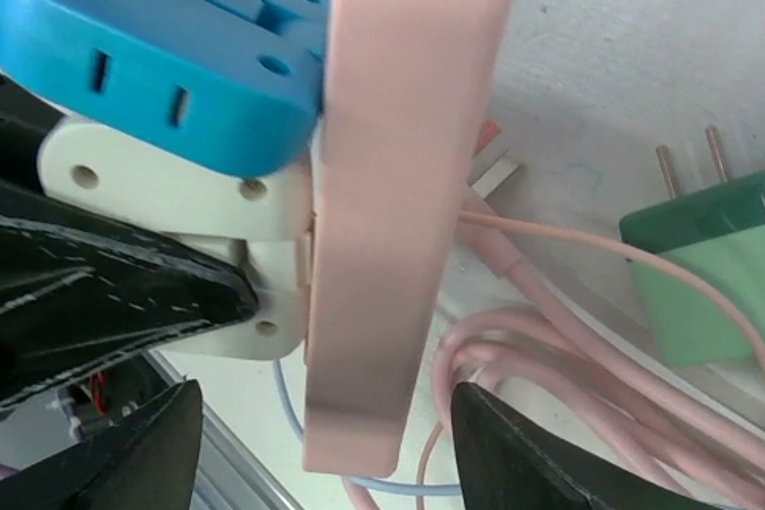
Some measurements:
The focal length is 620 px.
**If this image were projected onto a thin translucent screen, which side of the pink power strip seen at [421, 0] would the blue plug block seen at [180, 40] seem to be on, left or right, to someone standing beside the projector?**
left

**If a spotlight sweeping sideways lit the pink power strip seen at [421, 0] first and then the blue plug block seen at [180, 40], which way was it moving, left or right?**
left

